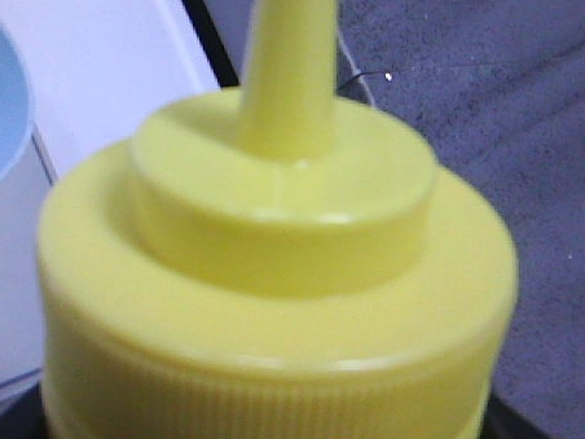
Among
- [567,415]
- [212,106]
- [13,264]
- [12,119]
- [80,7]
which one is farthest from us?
[567,415]

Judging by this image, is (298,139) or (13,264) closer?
(298,139)

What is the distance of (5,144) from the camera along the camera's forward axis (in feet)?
0.530

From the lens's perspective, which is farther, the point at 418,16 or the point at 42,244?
the point at 418,16

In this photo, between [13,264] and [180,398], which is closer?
[180,398]

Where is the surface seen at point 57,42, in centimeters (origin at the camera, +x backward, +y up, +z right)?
(-32.9, 9.2, -12.2)

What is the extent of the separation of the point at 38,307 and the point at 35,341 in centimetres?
1.3

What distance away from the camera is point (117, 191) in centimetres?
8.3

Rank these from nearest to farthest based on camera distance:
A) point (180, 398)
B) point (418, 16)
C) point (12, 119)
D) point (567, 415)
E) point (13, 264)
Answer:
point (180, 398), point (12, 119), point (13, 264), point (567, 415), point (418, 16)

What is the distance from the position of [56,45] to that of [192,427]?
1.013 ft

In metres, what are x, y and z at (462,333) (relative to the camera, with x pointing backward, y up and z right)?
(-0.069, -0.012, 0.018)

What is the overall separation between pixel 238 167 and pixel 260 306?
1.7 cm

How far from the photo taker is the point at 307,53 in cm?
7.4

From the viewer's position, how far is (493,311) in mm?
74

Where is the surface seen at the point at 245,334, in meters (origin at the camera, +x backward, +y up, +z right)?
(-0.064, -0.012, -0.005)

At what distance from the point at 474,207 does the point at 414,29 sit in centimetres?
33.8

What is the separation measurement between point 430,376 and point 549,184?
0.444 m

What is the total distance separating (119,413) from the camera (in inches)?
2.62

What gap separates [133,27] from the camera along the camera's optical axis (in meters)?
0.372

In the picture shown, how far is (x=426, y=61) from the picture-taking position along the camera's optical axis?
401 mm

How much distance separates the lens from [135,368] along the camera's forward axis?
0.062 meters

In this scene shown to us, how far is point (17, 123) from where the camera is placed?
164 millimetres
